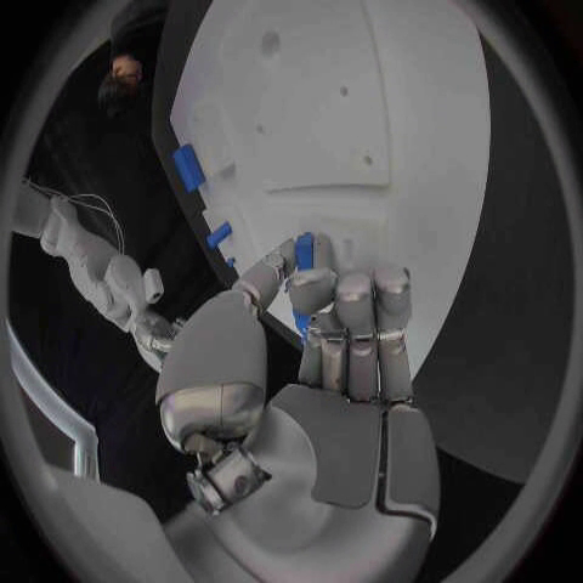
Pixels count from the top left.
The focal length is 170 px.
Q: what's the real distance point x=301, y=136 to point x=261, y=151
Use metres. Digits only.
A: 0.044
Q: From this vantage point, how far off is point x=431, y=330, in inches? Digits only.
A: 4.4
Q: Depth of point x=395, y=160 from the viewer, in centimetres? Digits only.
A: 7.2
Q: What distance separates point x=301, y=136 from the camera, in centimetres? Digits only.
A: 9.1
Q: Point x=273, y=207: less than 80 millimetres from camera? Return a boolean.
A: False
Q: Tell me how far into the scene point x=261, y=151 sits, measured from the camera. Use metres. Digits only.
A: 0.118
